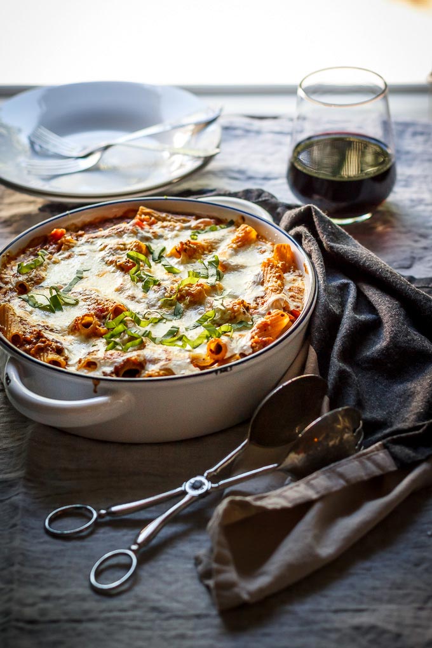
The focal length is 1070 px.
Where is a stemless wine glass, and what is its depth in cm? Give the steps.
Pixel: (342, 143)
Edge pixels: (342, 67), (343, 224)
Size in pixels = √((343 - 342)² + (224 - 67)²) = 157 px
Actual size ≈ 13.4 cm
Distance from the camera = focal length · actual size / size in pixels = 1070 · 13.4 / 157 = 91.3 cm
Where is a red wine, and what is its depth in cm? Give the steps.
Pixel: (342, 173)
Edge pixels: (289, 169), (395, 178)
Size in pixels = √((395 - 289)² + (178 - 169)²) = 106 px
Actual size ≈ 9.1 cm
Distance from the camera = focal length · actual size / size in pixels = 1070 · 9.1 / 106 = 91.9 cm
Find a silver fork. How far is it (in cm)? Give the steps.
Pixel: (94, 159)
Edge pixels: (25, 167), (219, 150)
Size in pixels = √((219 - 25)² + (167 - 150)²) = 195 px
Actual size ≈ 18.1 cm
Distance from the camera = focal length · actual size / size in pixels = 1070 · 18.1 / 195 = 99.3 cm
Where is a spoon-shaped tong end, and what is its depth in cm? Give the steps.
Pixel: (325, 442)
Edge pixels: (286, 471), (360, 416)
Size in pixels = √((360 - 286)² + (471 - 416)²) = 92 px
Actual size ≈ 6.0 cm
Distance from the camera = focal length · actual size / size in pixels = 1070 · 6.0 / 92 = 69.8 cm
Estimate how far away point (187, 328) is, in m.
0.757
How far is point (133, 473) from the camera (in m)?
0.712
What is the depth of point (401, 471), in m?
0.694
